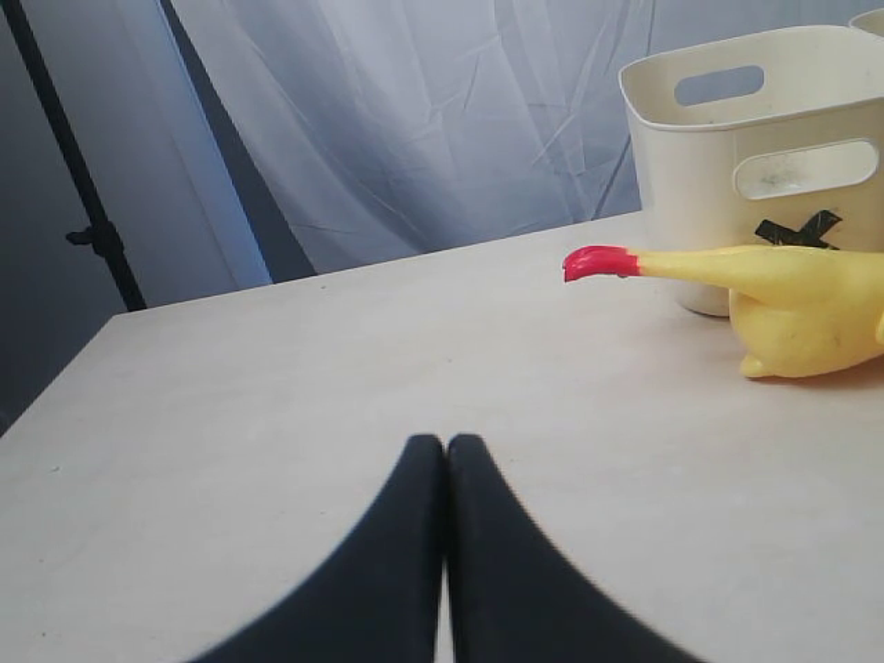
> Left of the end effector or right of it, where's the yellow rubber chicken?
From what I can see, right.
